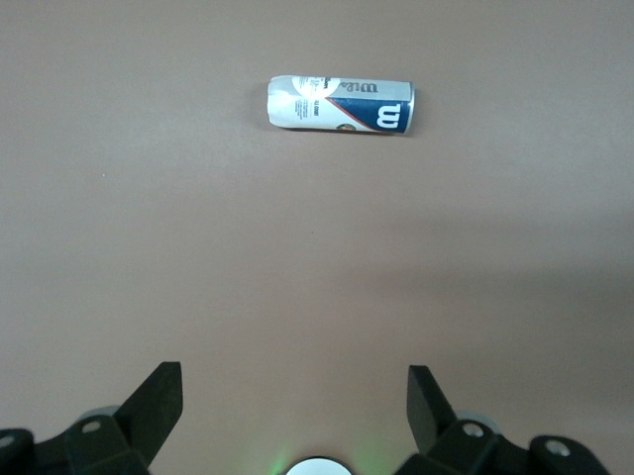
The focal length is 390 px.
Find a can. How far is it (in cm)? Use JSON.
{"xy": [374, 106], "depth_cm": 55.0}
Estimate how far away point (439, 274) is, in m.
0.667
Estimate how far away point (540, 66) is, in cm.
60.1
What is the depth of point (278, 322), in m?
0.692
